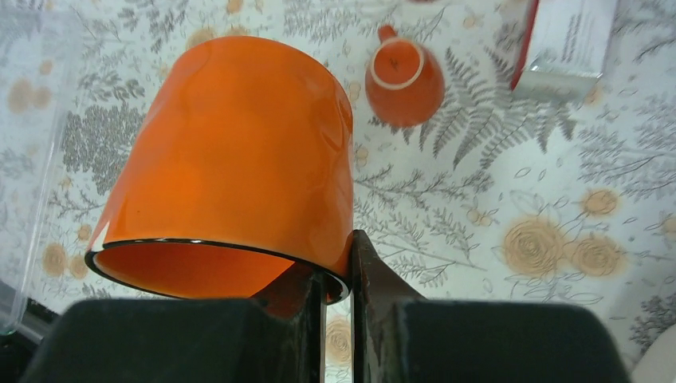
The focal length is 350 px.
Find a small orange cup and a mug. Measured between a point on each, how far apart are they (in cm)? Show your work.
Small orange cup: pixel (402, 80), depth ≈ 24.3 cm
Mug: pixel (239, 152), depth ≈ 9.9 cm
Offset in the image plane ≈ 10.0 cm
Depth offset = 24.3 − 9.9 = 14.4 cm
Total distance = √(offset in the image plane² + depth offset²) = √(10.0² + 14.4²) = 17.5 cm
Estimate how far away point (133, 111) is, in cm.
38.3
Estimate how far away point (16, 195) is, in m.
0.429
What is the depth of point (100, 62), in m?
0.404
